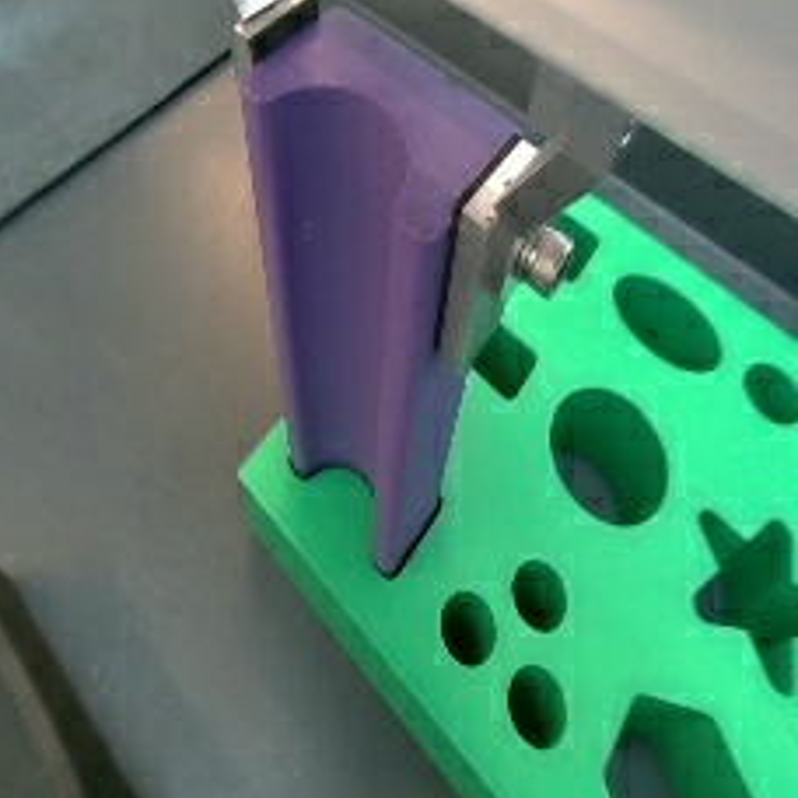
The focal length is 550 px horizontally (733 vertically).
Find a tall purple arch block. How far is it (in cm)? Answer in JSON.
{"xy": [365, 155], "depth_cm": 12.9}
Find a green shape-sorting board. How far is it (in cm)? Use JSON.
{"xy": [600, 600], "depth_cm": 21.8}
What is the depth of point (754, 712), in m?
0.201
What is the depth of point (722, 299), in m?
0.285
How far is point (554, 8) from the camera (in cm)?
7.4
